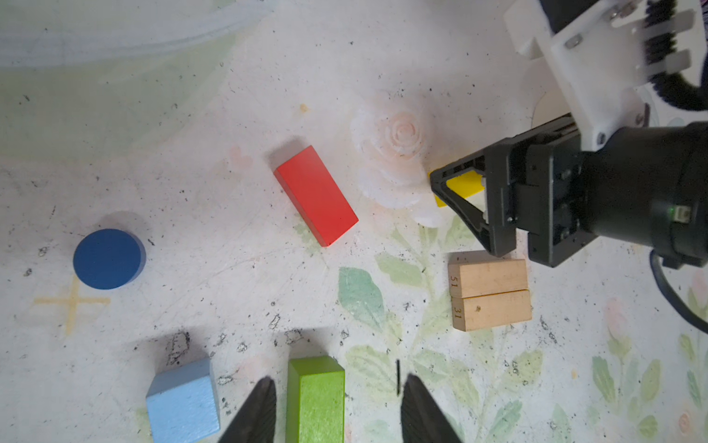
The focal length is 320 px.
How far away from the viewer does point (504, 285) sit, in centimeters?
27.7
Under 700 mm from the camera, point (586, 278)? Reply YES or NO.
YES.
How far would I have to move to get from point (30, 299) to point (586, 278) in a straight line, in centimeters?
45.5
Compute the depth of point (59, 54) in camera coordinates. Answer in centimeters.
17.3
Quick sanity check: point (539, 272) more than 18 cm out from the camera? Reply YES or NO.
YES.
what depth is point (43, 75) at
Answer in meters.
0.169
